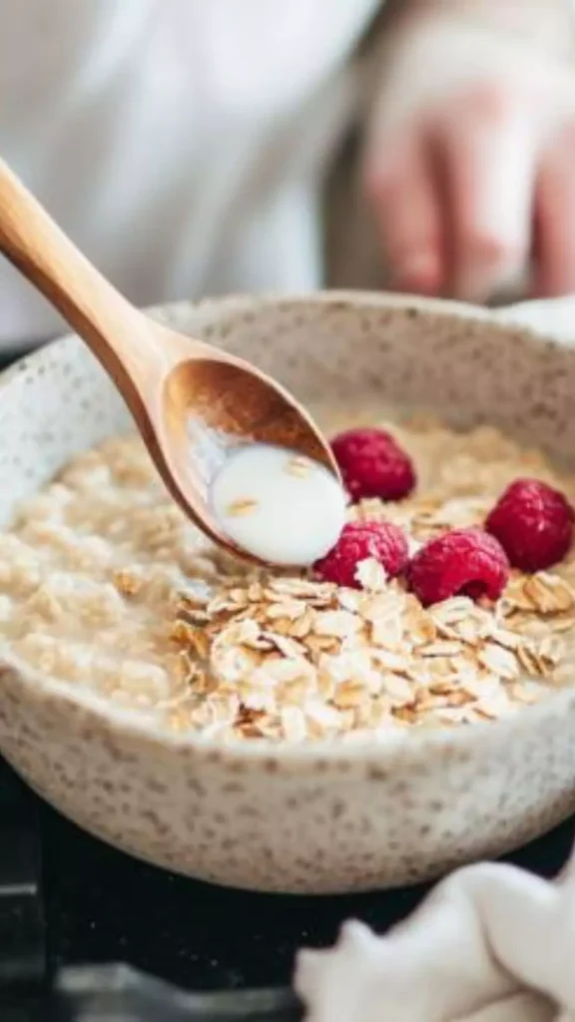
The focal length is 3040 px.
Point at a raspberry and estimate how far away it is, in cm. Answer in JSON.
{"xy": [458, 567], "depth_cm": 65.7}
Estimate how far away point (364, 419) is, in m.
0.751
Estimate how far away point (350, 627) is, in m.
0.643
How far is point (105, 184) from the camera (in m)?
0.846
